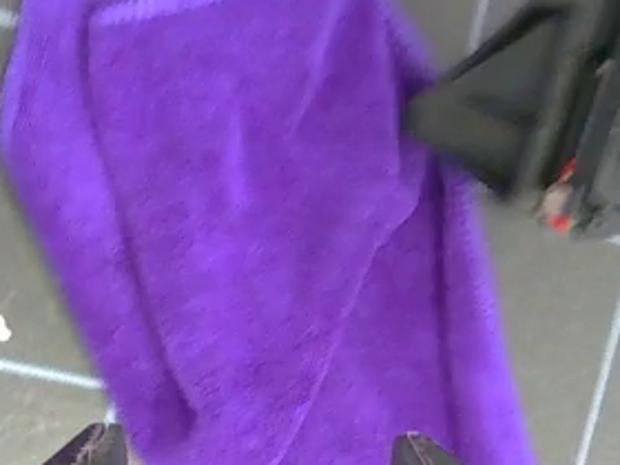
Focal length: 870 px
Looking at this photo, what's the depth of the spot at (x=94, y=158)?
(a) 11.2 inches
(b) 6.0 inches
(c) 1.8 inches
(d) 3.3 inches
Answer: a
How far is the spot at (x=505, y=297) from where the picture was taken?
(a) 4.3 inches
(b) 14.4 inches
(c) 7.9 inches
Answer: b
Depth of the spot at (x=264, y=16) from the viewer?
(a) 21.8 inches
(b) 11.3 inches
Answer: b
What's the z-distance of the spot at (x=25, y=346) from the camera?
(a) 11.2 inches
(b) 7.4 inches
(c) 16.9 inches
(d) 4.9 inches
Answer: a
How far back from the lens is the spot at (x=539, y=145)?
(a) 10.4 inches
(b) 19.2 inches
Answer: a
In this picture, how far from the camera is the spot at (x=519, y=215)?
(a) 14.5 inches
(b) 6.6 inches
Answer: a
